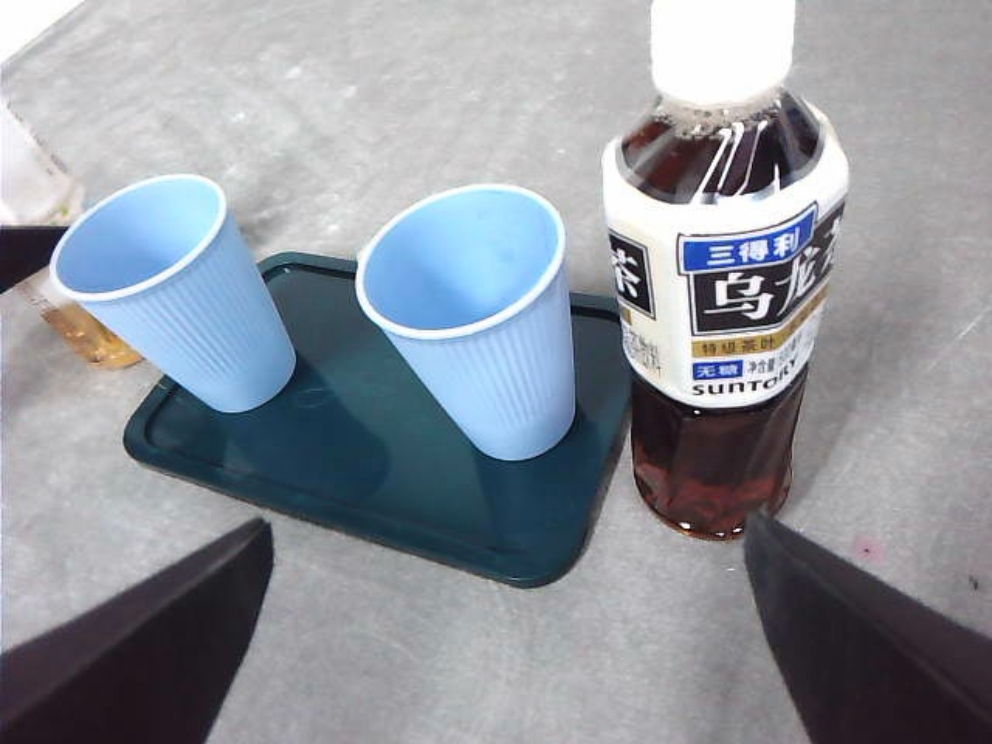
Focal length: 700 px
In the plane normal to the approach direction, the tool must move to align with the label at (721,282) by 5.2 cm to the right and 2.9 cm up.
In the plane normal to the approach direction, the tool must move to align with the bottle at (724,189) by 4.9 cm to the right and 5.2 cm up.
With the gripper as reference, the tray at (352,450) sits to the left.
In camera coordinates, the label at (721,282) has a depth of 17.5 cm.
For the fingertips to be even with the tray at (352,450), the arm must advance 21.3 cm.
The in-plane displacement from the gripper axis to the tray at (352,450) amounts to 8.0 cm to the left and 9.5 cm down.
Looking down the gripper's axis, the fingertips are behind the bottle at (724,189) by 6.3 cm.
